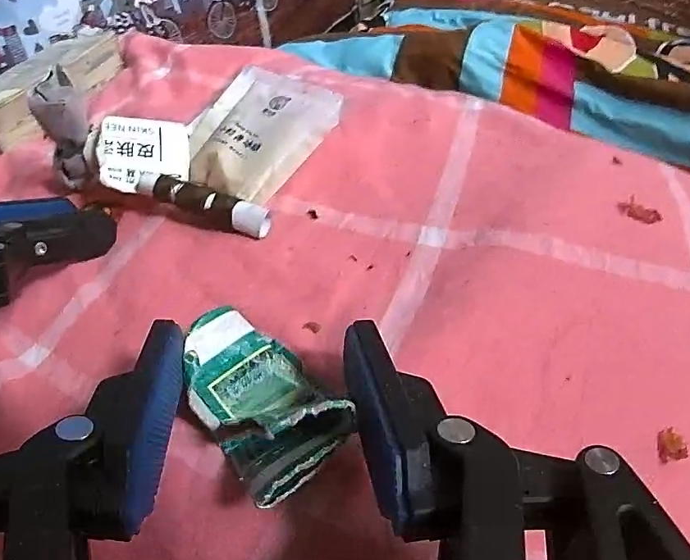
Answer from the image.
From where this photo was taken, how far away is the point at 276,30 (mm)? 1209 millimeters.
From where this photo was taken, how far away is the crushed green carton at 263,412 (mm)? 112 millimeters.
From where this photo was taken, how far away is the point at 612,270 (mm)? 155 millimeters.
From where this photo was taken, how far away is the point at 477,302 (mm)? 150 millimeters.
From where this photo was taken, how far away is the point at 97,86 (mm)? 317 millimeters.
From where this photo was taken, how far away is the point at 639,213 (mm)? 174 millimeters.
